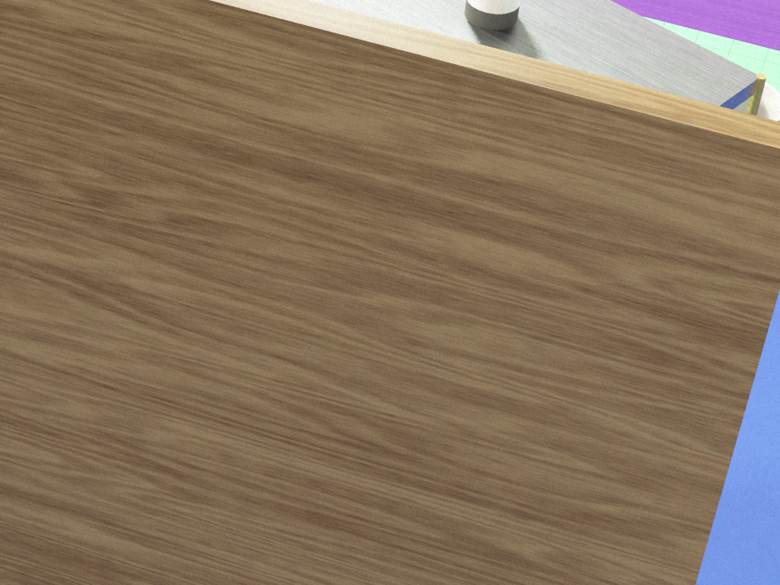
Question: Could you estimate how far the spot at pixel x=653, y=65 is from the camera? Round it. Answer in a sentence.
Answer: That's 5 feet.

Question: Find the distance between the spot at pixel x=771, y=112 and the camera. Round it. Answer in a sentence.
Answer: It's about 6 feet away.

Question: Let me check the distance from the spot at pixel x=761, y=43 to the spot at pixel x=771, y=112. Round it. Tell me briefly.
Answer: Around 5 feet.

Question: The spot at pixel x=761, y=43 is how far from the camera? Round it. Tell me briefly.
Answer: Somewhere near 11 feet.

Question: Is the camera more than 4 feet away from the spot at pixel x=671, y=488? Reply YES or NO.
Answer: NO

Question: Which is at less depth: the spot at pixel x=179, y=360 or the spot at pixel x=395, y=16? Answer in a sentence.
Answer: The spot at pixel x=179, y=360 is nearer.

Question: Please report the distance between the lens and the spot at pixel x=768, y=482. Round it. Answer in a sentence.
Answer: The depth is 9 feet.

